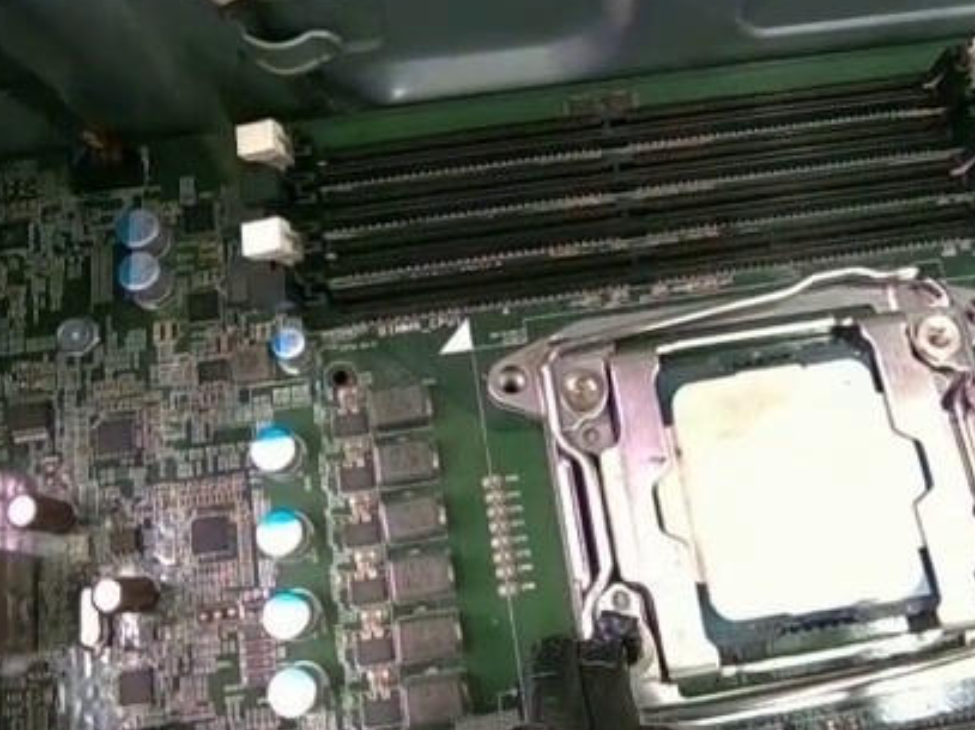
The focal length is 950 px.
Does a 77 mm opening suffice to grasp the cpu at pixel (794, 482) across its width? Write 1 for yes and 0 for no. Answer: 1
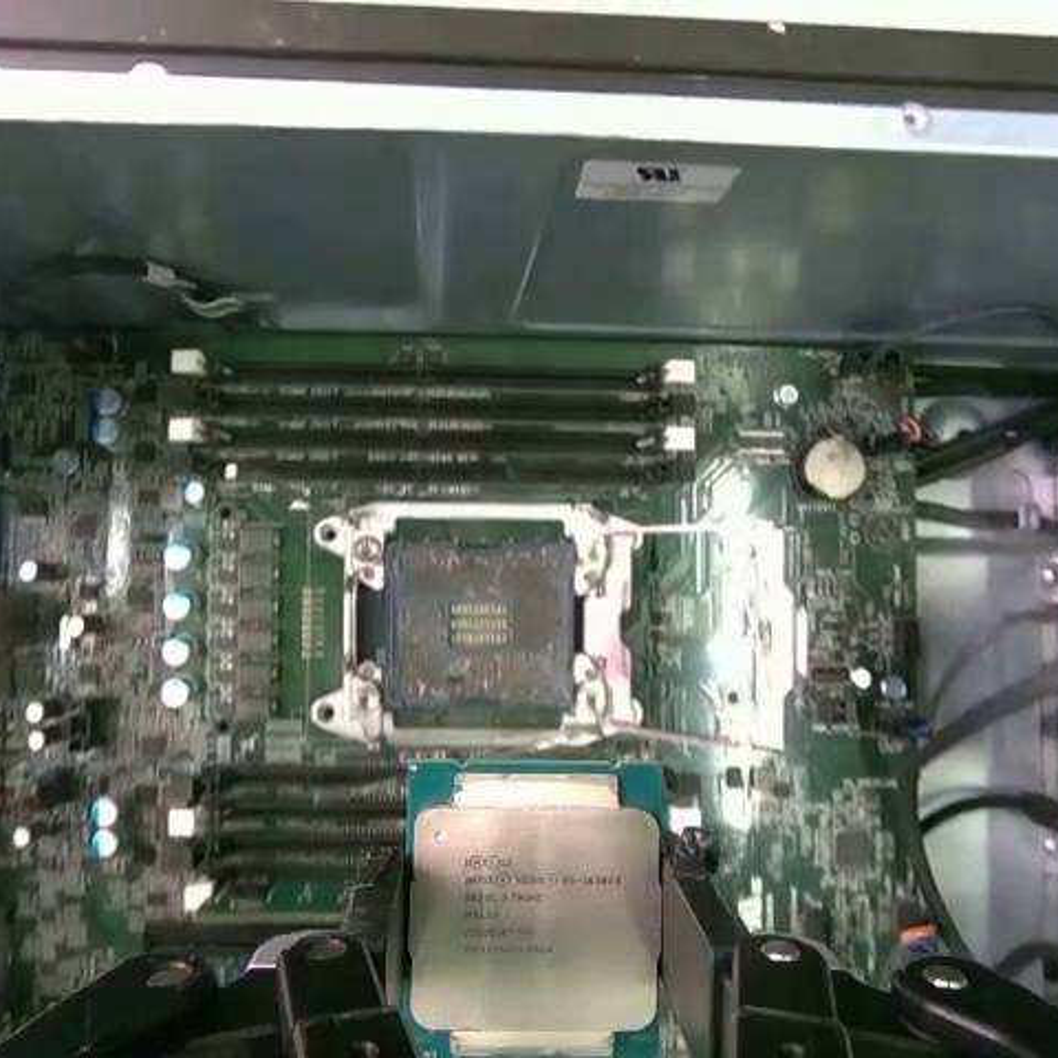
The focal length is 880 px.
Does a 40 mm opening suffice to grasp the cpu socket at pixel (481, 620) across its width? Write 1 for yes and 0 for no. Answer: 0
